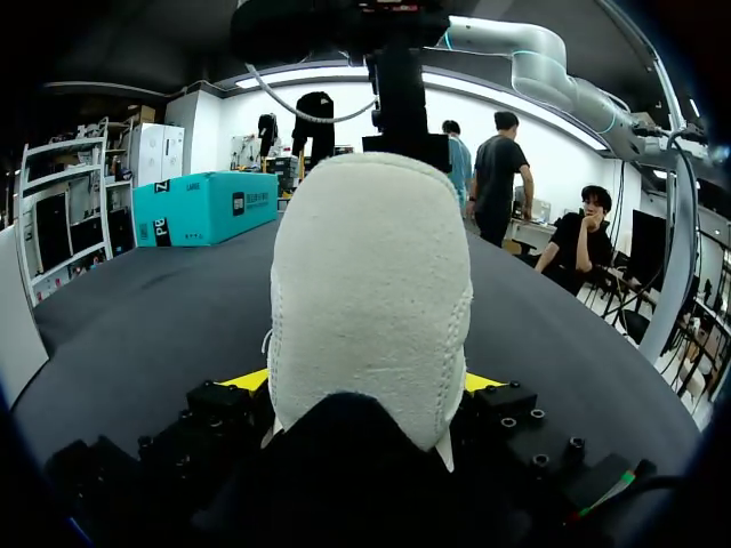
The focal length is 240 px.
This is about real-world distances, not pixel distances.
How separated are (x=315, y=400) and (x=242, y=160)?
3.904 metres

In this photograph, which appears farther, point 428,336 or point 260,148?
point 260,148

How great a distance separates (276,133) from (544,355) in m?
3.048

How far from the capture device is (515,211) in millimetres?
2756

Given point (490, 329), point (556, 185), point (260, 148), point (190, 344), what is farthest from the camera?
point (556, 185)

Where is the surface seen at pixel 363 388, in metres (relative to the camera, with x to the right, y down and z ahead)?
(0.000, 0.029, 0.059)

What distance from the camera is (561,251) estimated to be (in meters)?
1.088

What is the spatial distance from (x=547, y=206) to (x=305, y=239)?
13.071ft

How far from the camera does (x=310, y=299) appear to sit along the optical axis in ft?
0.198

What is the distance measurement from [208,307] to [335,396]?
215 mm

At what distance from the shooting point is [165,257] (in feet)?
1.154

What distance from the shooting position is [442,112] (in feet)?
8.562

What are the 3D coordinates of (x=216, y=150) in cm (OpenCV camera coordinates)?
(-235.5, -208.0, 293.4)

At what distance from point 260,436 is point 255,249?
0.399 metres

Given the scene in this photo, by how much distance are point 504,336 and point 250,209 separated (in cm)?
62.8

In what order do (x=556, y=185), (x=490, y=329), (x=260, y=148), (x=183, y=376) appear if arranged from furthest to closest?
(x=556, y=185), (x=260, y=148), (x=490, y=329), (x=183, y=376)

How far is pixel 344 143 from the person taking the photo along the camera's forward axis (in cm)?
285.4

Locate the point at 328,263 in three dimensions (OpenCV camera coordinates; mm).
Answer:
(-9, -4, 60)

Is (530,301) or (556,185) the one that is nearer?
(530,301)

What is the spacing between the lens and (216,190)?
1.345 ft

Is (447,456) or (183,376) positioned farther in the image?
(183,376)

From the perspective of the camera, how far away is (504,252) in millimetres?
524

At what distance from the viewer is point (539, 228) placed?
2.574 meters
